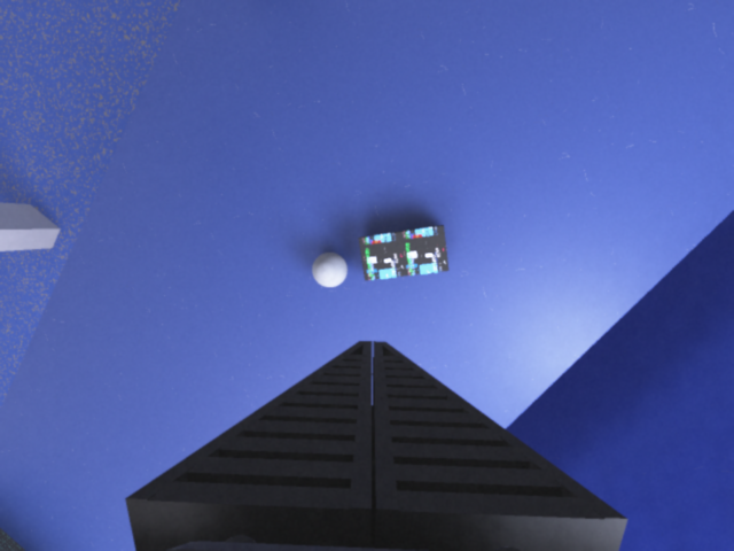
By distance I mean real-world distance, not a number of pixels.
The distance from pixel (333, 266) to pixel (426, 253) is 0.13 metres.
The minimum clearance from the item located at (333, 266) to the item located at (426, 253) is 0.03 metres.
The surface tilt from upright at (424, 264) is 90°.
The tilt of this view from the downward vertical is 14°.
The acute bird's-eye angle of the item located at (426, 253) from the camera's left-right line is 9°.
